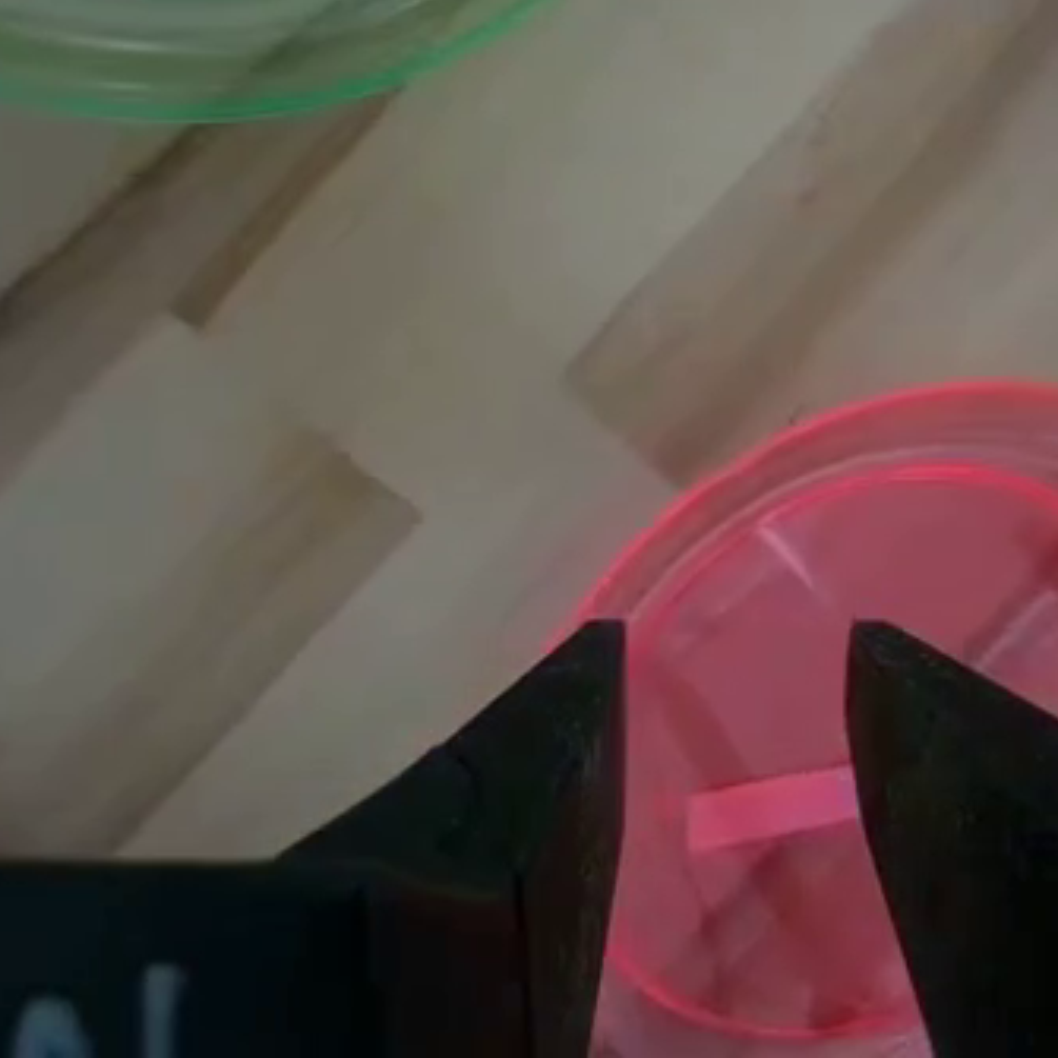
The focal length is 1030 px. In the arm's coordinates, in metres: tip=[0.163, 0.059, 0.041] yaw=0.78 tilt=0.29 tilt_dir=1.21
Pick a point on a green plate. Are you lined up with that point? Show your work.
Green plate: at (165, 20)
Spot straight below the gripper: (631, 540)
Error right in the picture ≈ -0.060 m
Error up in the picture ≈ 0.073 m
Picture right, in the arm's axes = (cos(yaw), sin(yaw)) = (cos(0.78), sin(0.78)) = (0.711, 0.703)
Picture up, in the arm's axes = (-sin(yaw), cos(yaw)) = (-0.703, 0.711)
Move = error right × picture right + error up × picture up = -0.060 × (0.711, 0.703) + 0.073 × (-0.703, 0.711) = (-0.094, 0.010) m
New position = tip + move = (0.163, 0.059) + (-0.094, 0.010) = (0.069, 0.069) m
Distance to move = √((-0.094)² + 0.010²) = 0.095 m
Lined up (within 0.02 m)? 0.095 ≥ 0.02, so no
